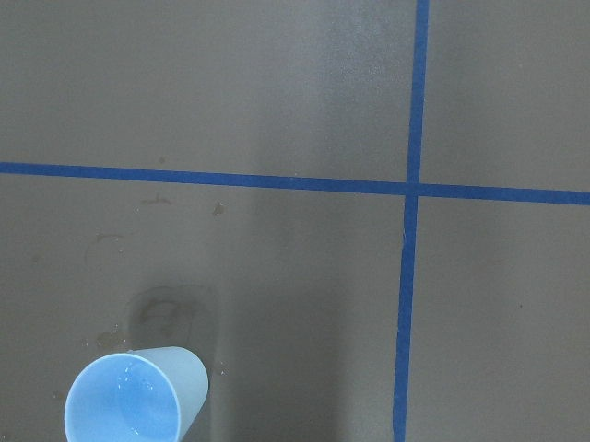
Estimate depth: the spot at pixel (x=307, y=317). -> ~33.4 centimeters.
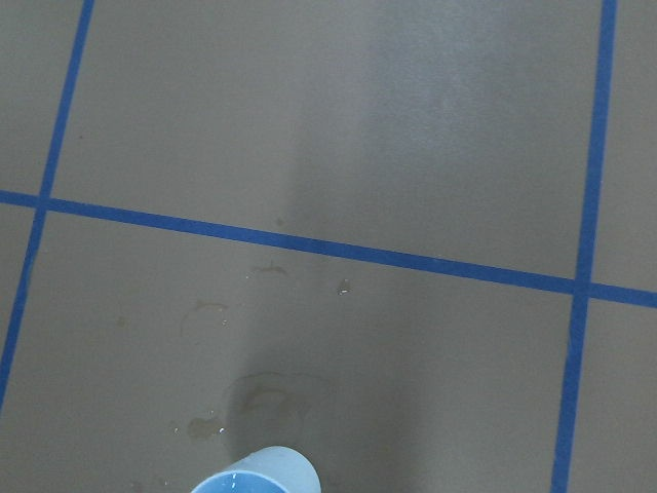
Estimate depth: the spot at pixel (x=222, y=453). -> ~33.0 centimeters.
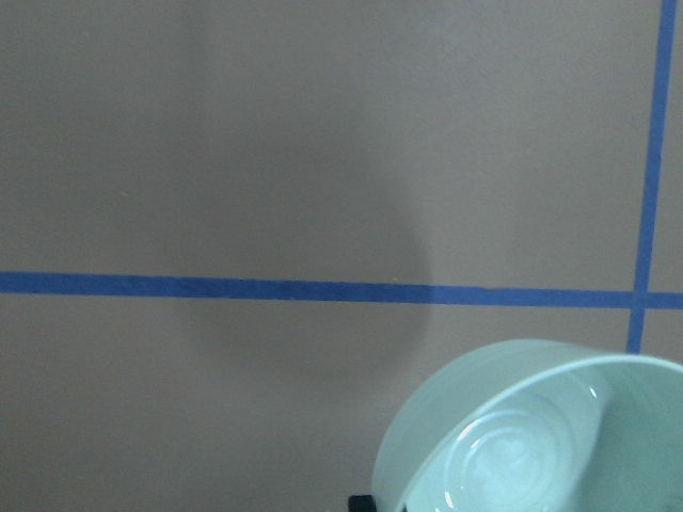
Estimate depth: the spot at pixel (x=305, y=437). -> ~24.0 centimeters.
